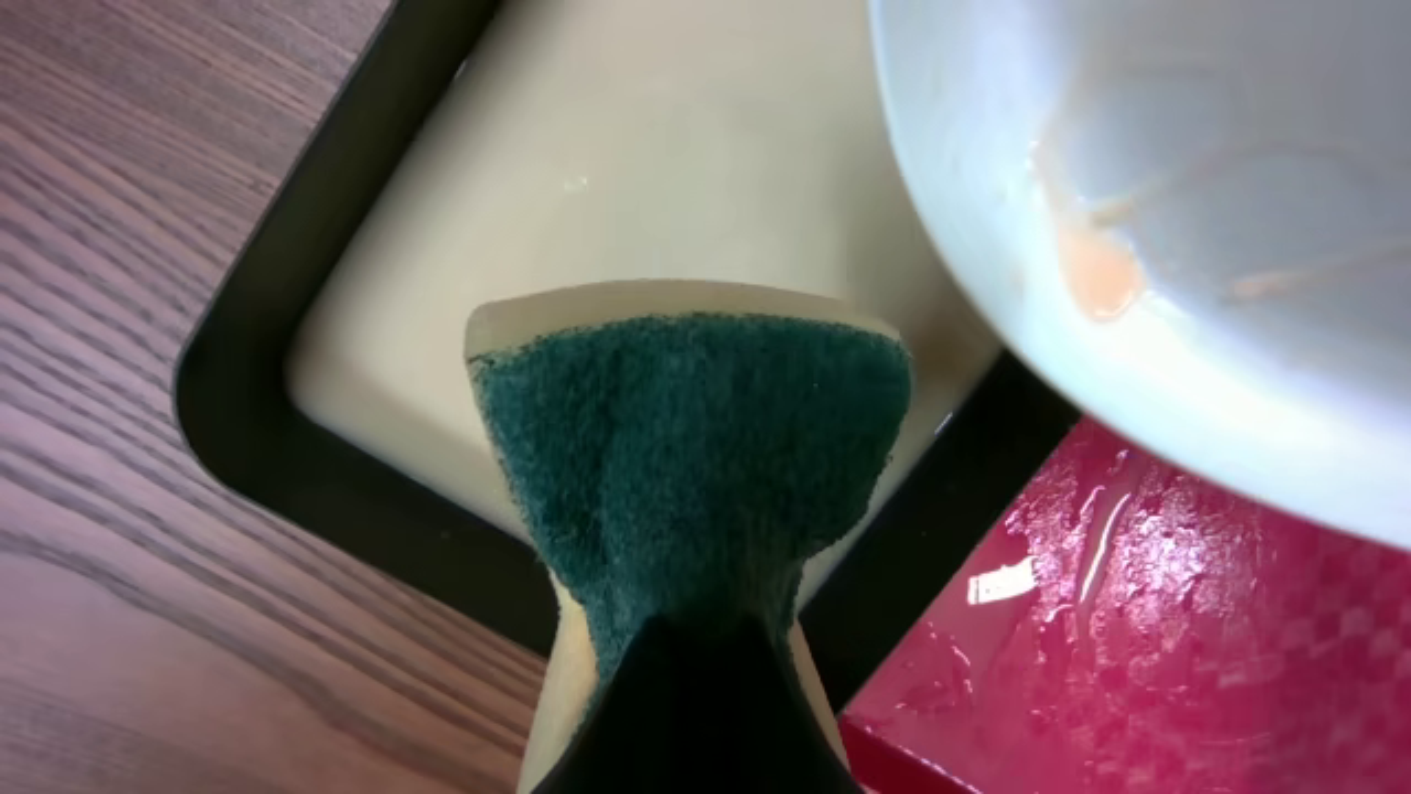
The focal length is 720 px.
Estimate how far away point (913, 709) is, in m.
0.252
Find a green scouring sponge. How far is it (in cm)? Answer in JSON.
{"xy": [693, 426], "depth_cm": 8.6}
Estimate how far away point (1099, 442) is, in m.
0.233
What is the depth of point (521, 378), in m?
0.084
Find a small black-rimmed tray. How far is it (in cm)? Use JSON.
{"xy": [261, 448], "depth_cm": 17.5}
